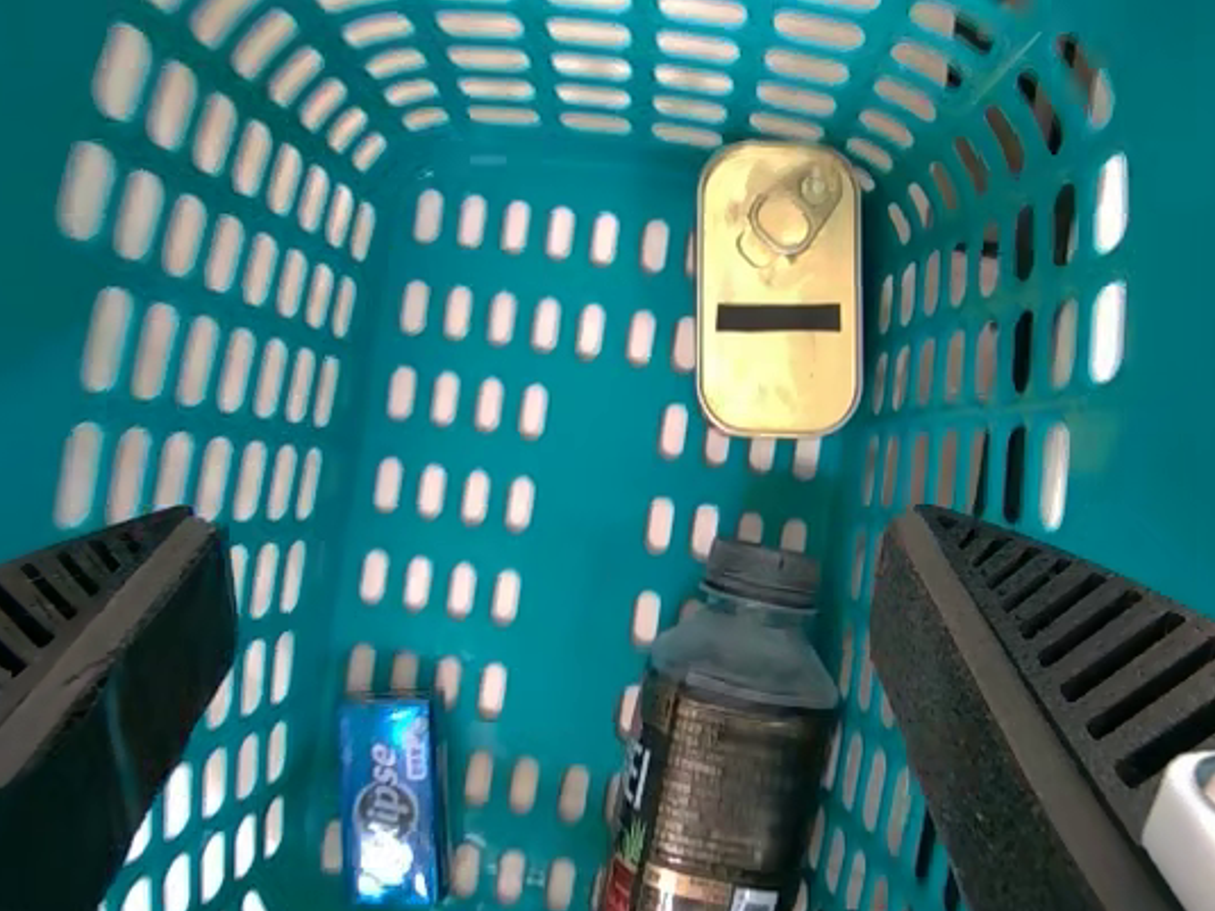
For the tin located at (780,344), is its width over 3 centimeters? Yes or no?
yes
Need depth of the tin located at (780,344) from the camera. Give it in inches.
about 12.0 inches
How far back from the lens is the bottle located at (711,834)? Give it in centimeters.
about 28.1 centimeters
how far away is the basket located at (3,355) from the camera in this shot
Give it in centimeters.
about 18.3 centimeters
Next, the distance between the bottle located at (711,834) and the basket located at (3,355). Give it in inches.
about 9.2 inches
